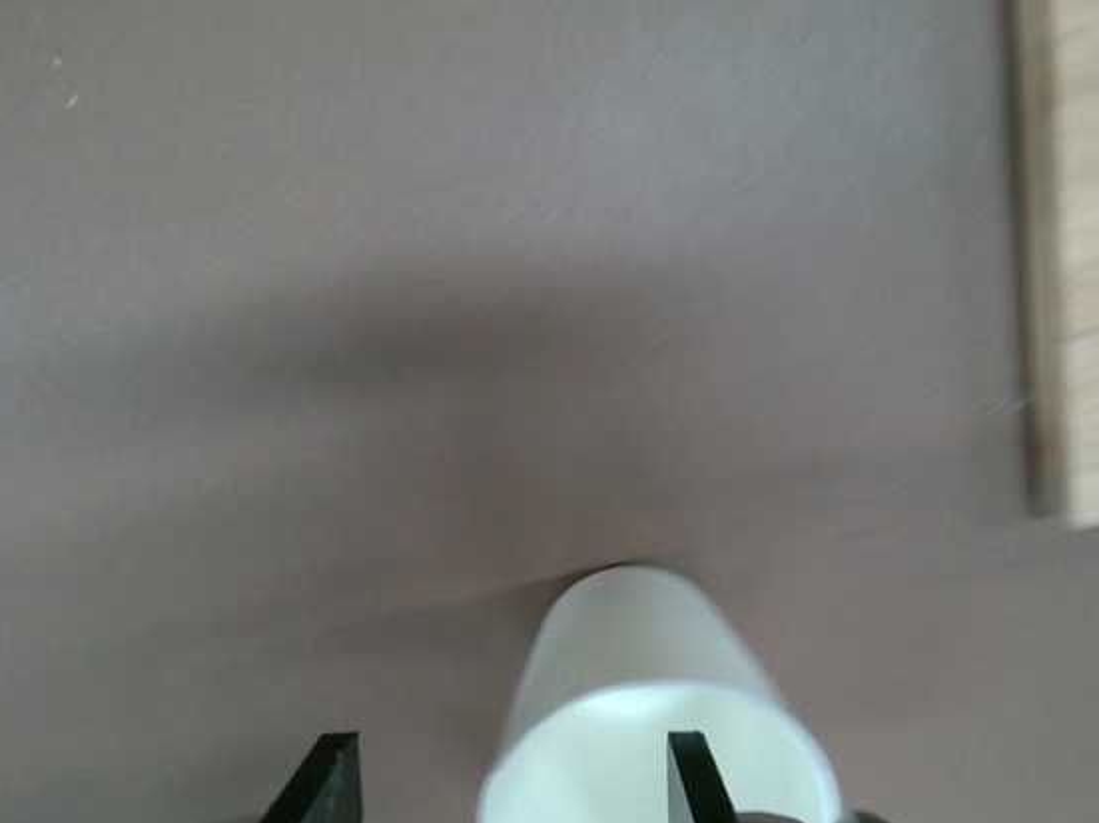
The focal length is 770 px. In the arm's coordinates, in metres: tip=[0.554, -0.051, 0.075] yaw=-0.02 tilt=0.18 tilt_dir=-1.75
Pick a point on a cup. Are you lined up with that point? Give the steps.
Cup: at (633, 662)
Where the gripper would land: (512, 746)
Offset right in the image ≈ 0.027 m
Offset up in the image ≈ 0.020 m
Image right, in the arm's axes = (cos(yaw), sin(yaw)) = (cos(-0.02), sin(-0.02)) = (1.000, -0.020)
Image up, in the arm's axes = (-sin(yaw), cos(yaw)) = (0.020, 1.000)
Move = offset right × image right + offset up × image up = 0.027 × (1.000, -0.020) + 0.020 × (0.020, 1.000) = (0.027, 0.019) m
Target = tip + move = (0.554, -0.051) + (0.027, 0.019) = (0.581, -0.032) m
Distance to move = √(0.027² + 0.019²) = 0.033 m
Lined up (within 0.02 m)? 0.033 ≥ 0.02, so no
